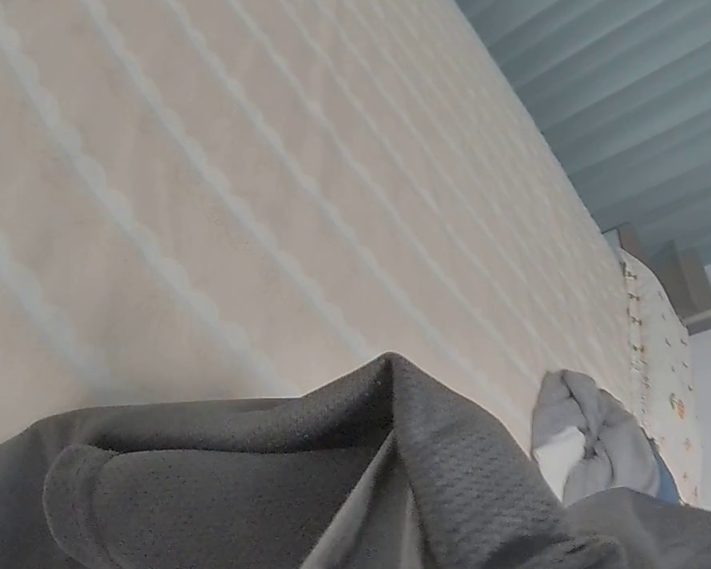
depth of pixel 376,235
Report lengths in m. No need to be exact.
0.42 m
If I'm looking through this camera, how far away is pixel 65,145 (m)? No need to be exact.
0.23 m
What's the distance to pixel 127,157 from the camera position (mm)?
263 mm
